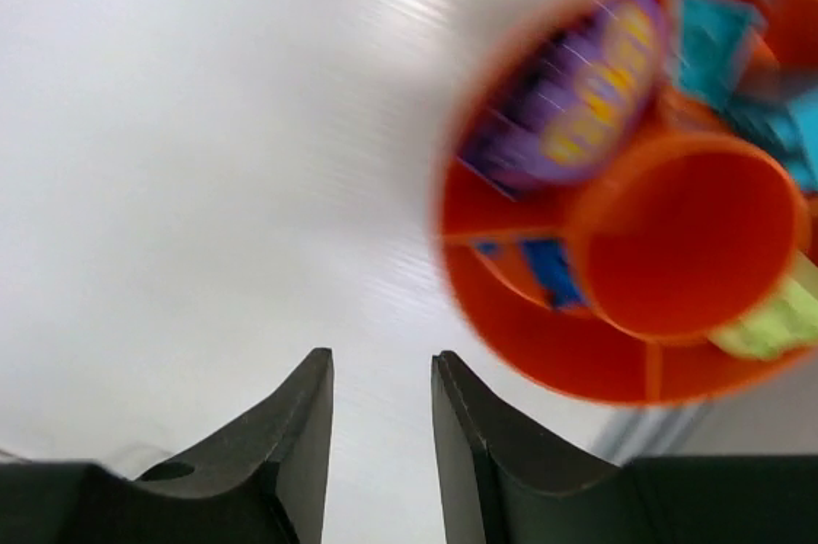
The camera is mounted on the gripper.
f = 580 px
Tell me where the orange cup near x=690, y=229 is, measured from the fingertips: x, y, z in centimetres, camera axes x right, y up, z backward.
Answer:
(11.7, 4.1, -6.8)
